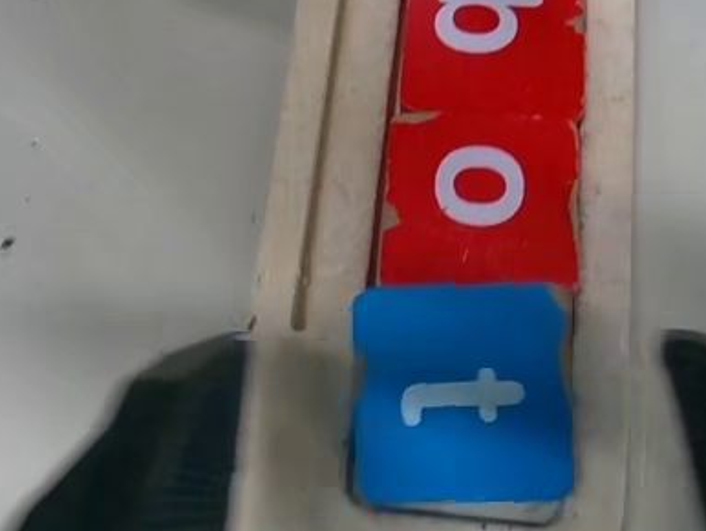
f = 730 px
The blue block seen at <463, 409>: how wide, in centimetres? 2.9 cm
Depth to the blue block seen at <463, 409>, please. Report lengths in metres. 0.098 m
